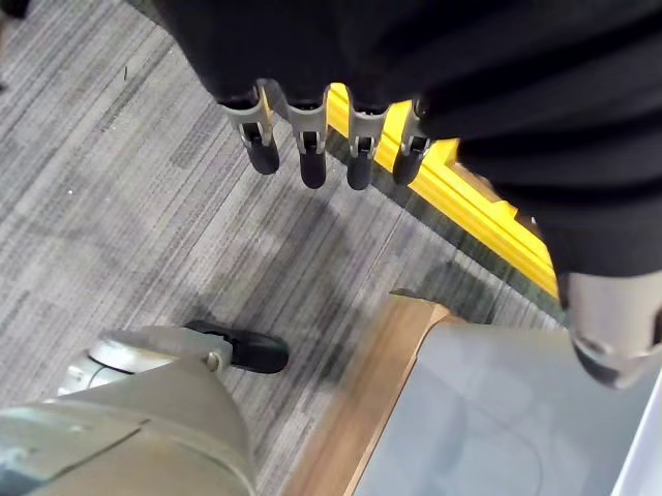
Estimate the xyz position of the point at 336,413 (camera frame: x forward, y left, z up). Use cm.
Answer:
(58.3, 0.5, -26.7)

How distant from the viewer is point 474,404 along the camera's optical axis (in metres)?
0.362

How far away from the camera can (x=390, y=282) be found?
645 millimetres

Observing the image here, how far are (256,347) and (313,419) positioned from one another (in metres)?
0.183

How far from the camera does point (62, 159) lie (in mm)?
512

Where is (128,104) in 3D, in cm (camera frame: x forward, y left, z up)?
(53.0, 34.8, 26.9)

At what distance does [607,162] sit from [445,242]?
633 millimetres

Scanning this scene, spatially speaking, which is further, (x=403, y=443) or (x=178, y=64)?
(x=178, y=64)

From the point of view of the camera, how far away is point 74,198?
20.30 inches

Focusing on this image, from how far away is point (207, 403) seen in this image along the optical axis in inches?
8.18

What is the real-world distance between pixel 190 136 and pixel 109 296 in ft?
0.981

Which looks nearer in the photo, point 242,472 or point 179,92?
point 242,472

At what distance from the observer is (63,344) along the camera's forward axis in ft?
1.684

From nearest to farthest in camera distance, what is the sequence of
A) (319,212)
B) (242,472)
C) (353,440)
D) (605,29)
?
(605,29) → (242,472) → (353,440) → (319,212)

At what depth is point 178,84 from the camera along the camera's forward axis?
545mm

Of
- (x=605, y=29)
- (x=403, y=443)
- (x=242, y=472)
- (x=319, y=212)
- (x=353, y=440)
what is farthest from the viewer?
(x=319, y=212)

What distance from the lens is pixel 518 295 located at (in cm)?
72.9

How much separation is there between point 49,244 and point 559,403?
713 mm

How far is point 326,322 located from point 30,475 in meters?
0.524

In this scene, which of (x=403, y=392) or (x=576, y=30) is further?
(x=403, y=392)

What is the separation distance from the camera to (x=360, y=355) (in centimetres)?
61.3

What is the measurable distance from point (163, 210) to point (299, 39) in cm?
55.8

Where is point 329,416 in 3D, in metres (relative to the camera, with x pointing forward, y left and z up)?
(0.601, 0.018, -0.280)
